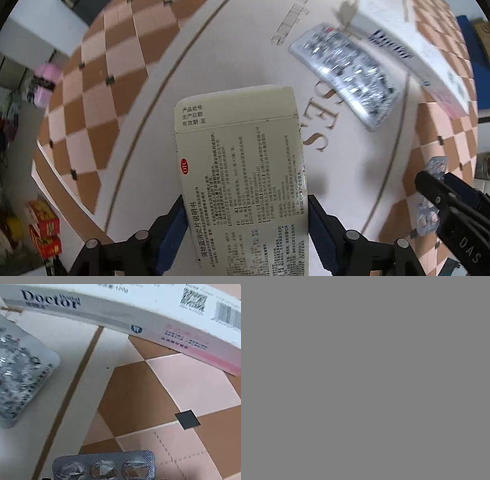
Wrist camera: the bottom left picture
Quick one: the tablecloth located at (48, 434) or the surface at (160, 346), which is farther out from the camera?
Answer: the surface at (160, 346)
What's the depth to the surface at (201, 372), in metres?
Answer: 0.181 metres
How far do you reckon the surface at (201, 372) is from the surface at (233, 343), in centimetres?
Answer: 4.1 centimetres
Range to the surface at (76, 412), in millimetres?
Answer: 167 millimetres
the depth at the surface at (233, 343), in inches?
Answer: 5.9 inches
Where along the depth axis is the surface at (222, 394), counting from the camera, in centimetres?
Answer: 17.4 centimetres
